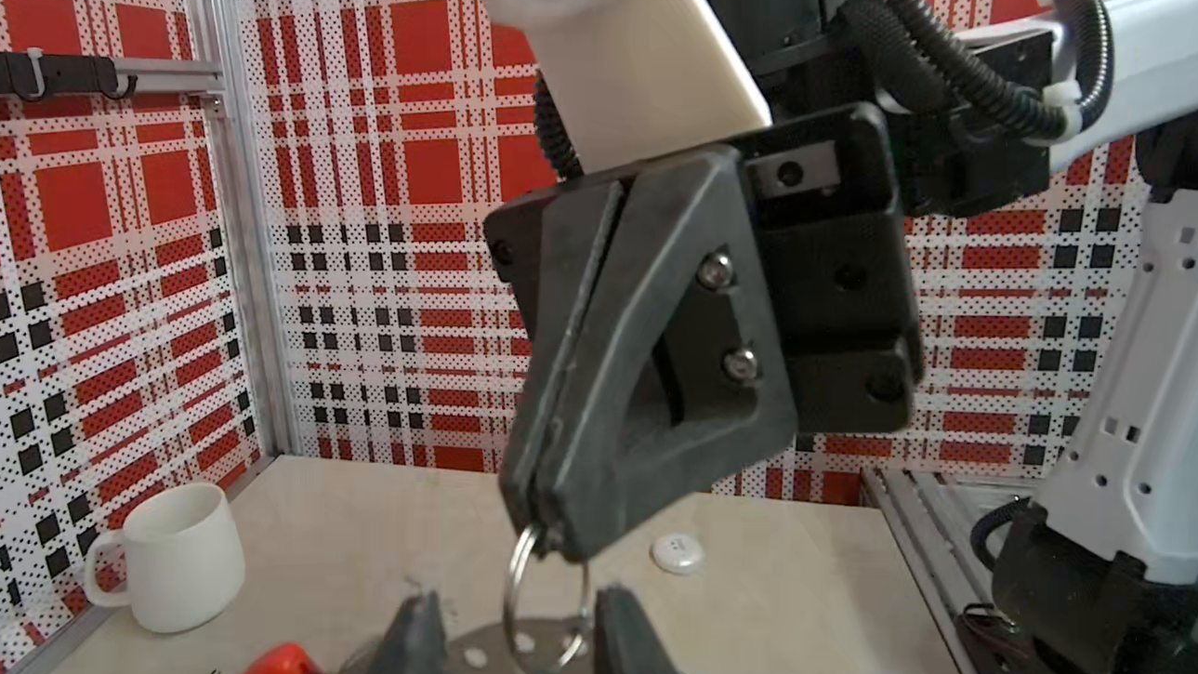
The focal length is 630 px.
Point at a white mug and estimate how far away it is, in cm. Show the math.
Location: (177, 537)
Edges: (83, 586), (239, 541)
Size in the image = √((239 − 83)² + (586 − 541)²) = 162 px
Actual size ≈ 14.2 cm
Depth = focal length × actual size / size in the image = 630 × 14.2 / 162 = 55.2 cm
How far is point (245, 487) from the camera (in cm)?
75.0
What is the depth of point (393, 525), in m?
0.669
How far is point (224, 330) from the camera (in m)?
0.803
